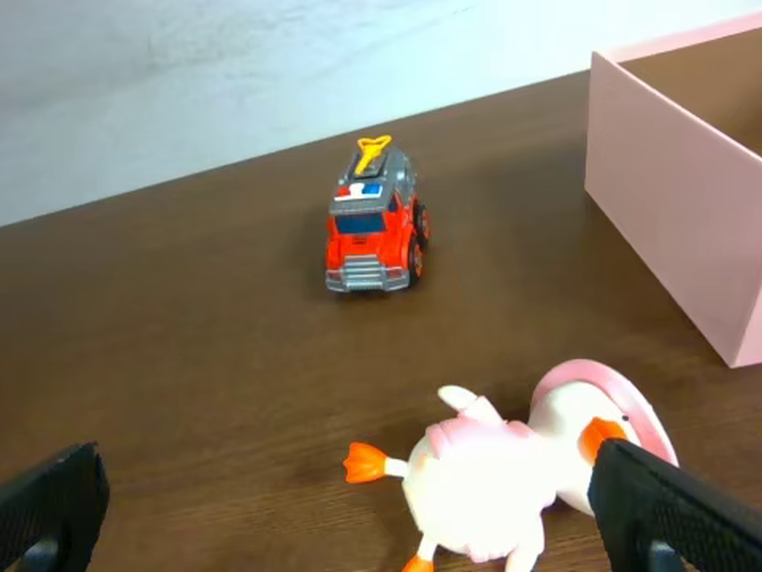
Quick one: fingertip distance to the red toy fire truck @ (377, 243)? 239 mm
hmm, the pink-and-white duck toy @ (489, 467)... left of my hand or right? right
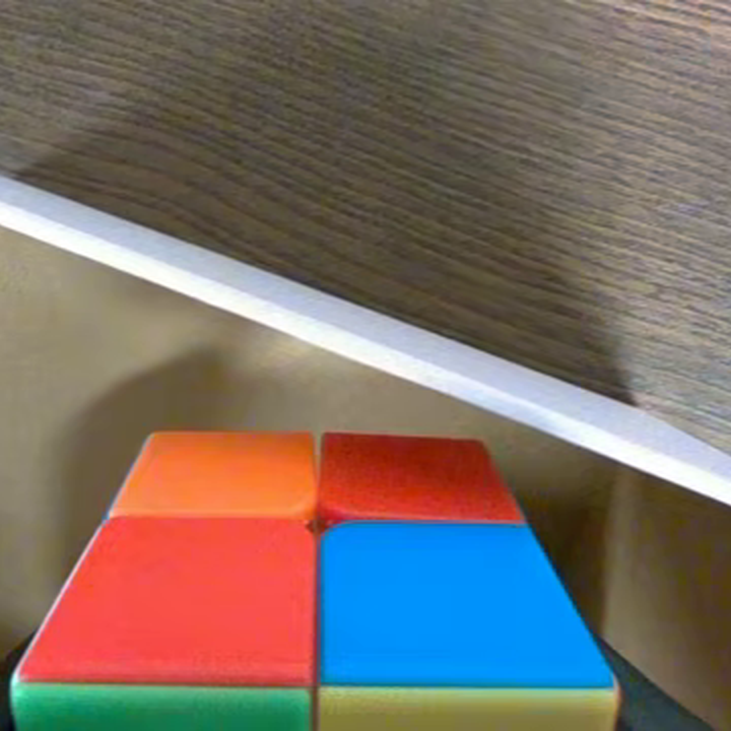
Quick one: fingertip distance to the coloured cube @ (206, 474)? 25 mm
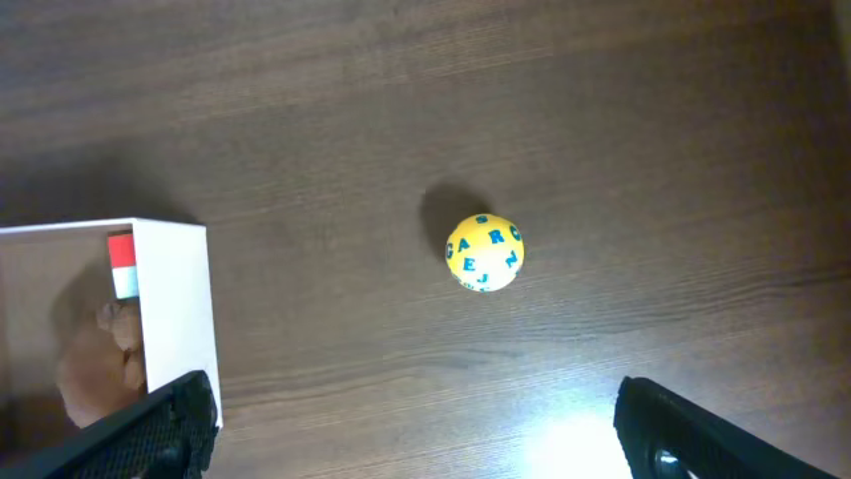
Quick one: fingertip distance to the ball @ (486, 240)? 258 mm
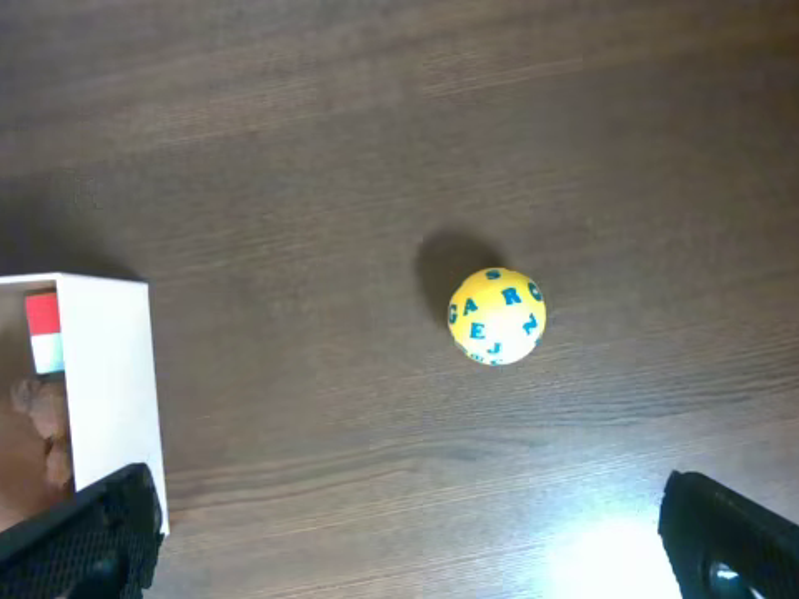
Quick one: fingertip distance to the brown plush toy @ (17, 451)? 347 mm
